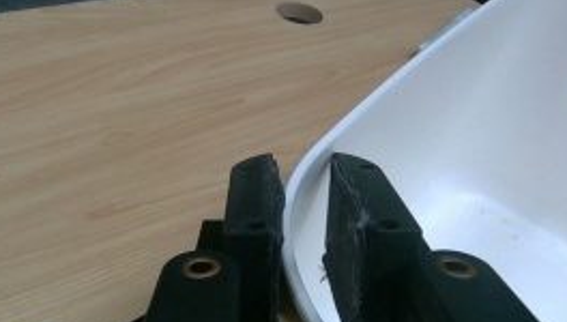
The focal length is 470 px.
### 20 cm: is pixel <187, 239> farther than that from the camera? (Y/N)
Y

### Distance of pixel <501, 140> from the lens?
27.5 cm

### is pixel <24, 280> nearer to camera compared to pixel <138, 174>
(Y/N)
Y

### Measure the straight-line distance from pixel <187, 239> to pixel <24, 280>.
8.4 cm

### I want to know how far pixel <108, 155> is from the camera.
29.1 cm

